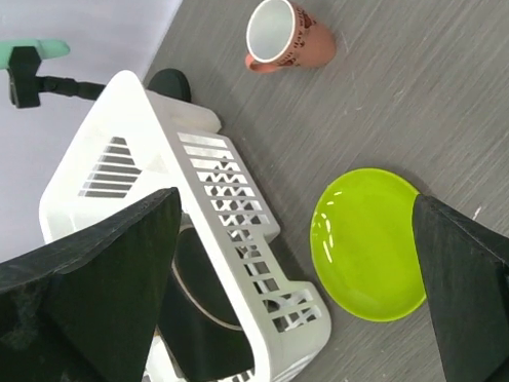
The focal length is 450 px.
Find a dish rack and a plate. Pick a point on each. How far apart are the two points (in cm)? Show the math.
Dish rack: pixel (141, 157), depth: about 57.6 cm
Plate: pixel (361, 235), depth: about 46.9 cm
Difference in the image plane: about 28.4 cm
Depth difference = 57.6 - 46.9 = 10.7 cm
Straight-line distance = sqrt(difference in the image plane^2 + depth difference^2) = sqrt(28.4^2 + 10.7^2) = 30.3 cm
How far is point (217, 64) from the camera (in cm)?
64.6
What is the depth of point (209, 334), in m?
0.392
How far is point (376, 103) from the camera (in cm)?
47.6
